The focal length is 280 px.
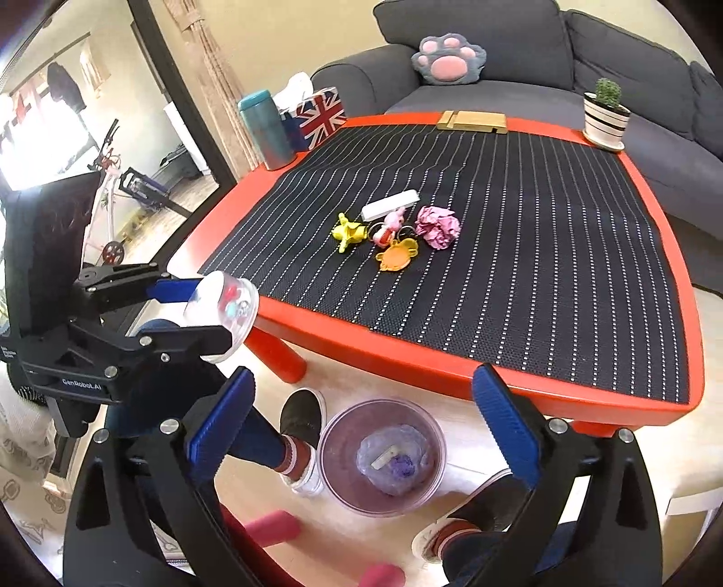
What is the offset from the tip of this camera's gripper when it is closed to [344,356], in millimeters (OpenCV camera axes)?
(-17, 20, 110)

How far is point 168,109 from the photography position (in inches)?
58.57

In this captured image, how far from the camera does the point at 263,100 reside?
15.00 inches

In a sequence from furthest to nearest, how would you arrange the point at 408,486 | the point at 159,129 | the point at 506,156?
1. the point at 159,129
2. the point at 408,486
3. the point at 506,156

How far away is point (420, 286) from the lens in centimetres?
23.2

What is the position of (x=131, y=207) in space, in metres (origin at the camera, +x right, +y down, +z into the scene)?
(-2.267, -0.834, 1.942)

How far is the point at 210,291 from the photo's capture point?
15.4 centimetres

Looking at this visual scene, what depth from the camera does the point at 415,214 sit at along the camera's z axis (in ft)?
0.957

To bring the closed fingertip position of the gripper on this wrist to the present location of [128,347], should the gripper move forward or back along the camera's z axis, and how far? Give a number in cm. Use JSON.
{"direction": "back", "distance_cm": 3.2}

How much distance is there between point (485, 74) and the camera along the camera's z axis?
75.4cm

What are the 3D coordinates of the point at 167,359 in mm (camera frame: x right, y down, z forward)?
(-99, 34, 114)

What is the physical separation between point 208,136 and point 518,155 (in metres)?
1.643

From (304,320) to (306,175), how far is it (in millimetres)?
273

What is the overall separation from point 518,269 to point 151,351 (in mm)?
270

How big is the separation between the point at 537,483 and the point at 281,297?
0.256 metres

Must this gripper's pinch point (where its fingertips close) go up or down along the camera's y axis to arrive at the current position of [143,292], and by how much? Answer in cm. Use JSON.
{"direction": "up", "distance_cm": 3.7}

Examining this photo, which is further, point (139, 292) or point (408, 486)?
point (408, 486)

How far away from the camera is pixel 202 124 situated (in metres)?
1.206

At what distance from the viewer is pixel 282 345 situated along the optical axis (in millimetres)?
668

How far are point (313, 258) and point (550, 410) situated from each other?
26.4cm

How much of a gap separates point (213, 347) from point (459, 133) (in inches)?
18.84

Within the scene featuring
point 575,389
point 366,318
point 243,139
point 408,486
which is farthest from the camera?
point 243,139

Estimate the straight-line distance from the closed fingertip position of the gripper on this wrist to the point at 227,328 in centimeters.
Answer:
8.1

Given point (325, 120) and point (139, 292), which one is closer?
point (139, 292)

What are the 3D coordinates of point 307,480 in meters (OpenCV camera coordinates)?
(-0.118, 0.407, 0.497)

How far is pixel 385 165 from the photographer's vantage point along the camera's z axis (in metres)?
0.372

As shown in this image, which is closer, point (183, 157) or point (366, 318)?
point (366, 318)
